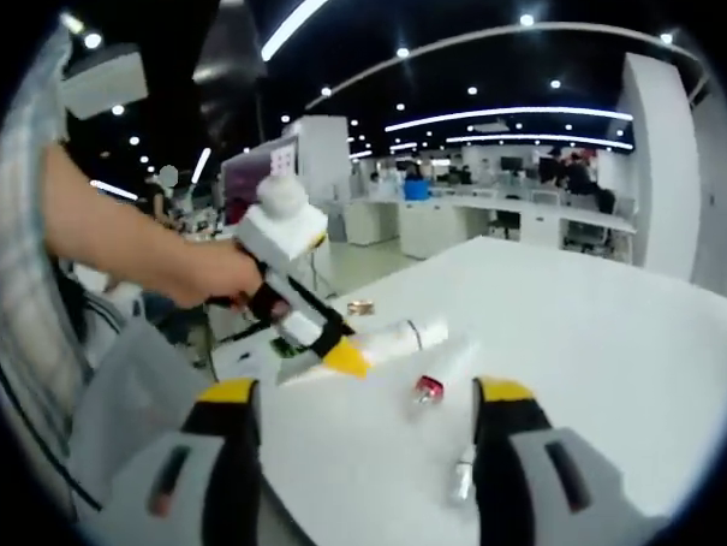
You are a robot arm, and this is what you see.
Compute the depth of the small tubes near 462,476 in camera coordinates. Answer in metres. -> 0.166 metres
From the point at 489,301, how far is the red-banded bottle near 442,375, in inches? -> 12.2 inches
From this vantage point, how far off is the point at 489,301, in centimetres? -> 53.0 centimetres
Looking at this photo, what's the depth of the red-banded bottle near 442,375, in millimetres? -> 295 millimetres
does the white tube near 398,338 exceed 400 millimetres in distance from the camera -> No
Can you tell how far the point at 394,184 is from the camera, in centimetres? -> 339.1 centimetres
